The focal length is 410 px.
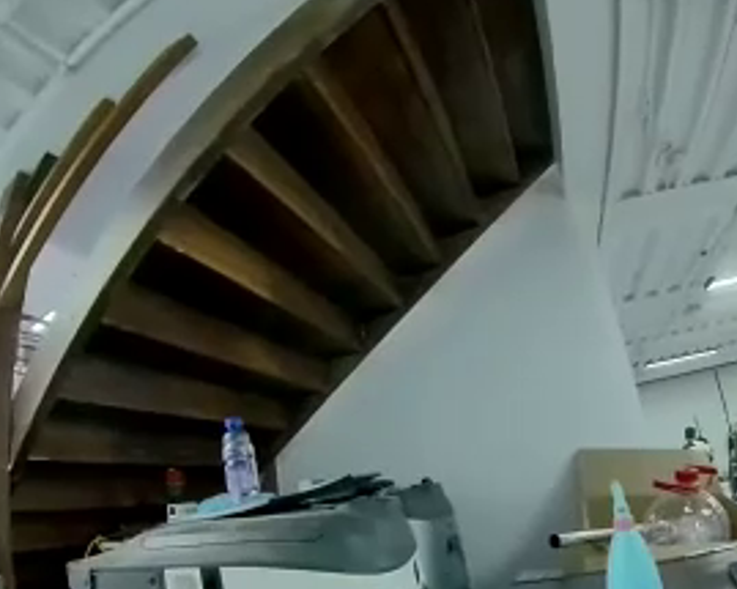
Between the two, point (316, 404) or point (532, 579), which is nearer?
point (532, 579)

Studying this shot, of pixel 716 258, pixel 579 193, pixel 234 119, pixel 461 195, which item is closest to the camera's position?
pixel 234 119

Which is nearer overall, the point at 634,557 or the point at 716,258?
the point at 634,557

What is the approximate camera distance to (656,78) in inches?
64.69

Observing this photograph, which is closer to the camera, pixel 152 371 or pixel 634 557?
pixel 634 557

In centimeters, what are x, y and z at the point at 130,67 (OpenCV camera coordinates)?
(-74.5, -73.3, 120.5)

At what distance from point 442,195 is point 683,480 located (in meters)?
1.45

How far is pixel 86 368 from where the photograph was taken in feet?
3.88

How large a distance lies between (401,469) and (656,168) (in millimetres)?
2318

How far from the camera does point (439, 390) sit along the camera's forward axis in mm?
1852

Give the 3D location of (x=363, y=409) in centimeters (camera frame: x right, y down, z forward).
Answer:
(-3.3, 55.1, 194.6)

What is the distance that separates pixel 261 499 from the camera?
80.8 centimetres

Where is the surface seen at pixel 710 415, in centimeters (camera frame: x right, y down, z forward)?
(423.0, 130.6, 393.5)

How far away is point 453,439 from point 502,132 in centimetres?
135.9

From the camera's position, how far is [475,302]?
6.421 feet

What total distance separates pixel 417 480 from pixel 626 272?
290.5 centimetres

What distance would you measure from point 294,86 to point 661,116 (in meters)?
1.89

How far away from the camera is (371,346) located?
79.90 inches

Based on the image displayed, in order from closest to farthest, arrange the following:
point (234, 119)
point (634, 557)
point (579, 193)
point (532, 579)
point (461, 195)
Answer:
1. point (634, 557)
2. point (532, 579)
3. point (234, 119)
4. point (461, 195)
5. point (579, 193)

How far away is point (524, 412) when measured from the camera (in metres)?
1.70

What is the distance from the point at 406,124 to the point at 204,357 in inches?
42.09

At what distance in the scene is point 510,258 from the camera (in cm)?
199.5

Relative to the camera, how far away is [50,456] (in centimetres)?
113.3
